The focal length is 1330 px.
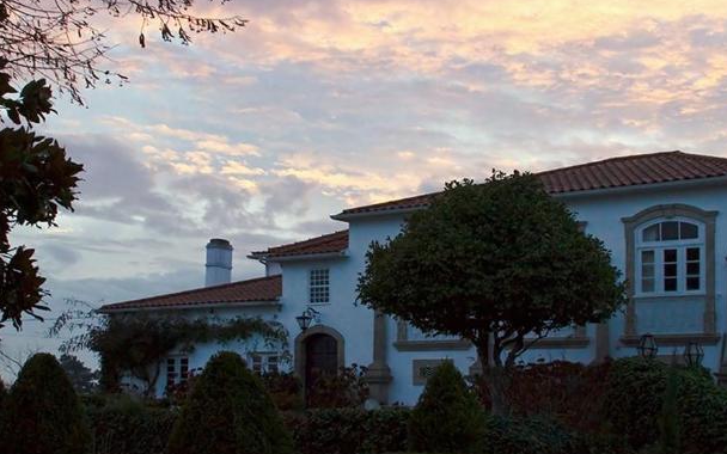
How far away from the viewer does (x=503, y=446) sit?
1903 cm

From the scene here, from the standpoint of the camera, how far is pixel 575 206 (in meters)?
28.6

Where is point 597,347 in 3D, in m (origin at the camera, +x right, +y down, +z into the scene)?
(4.84, 2.49, 27.57)

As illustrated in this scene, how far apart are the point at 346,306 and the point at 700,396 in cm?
1358

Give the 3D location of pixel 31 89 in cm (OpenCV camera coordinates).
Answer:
(-244, -102, 986)

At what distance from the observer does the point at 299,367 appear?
3349 cm

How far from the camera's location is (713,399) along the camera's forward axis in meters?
20.1

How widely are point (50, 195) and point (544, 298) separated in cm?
1441

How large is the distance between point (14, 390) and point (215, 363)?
465 centimetres

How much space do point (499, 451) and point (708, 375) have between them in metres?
4.93

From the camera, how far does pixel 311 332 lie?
3316 centimetres

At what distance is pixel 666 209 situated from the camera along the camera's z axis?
2716 centimetres

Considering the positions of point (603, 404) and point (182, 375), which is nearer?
point (603, 404)

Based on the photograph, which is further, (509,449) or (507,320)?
(507,320)

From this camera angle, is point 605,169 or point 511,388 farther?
point 605,169

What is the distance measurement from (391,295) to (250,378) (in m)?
8.54

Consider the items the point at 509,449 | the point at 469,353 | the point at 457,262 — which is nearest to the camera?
the point at 509,449

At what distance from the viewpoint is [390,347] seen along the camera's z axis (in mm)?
31359

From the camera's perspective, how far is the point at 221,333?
34188 mm

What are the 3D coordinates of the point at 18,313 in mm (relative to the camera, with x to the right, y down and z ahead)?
(-2572, 646, 10036)

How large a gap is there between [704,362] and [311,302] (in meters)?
10.8

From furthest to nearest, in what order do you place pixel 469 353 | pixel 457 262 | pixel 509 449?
pixel 469 353, pixel 457 262, pixel 509 449

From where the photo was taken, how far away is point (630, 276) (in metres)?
27.3
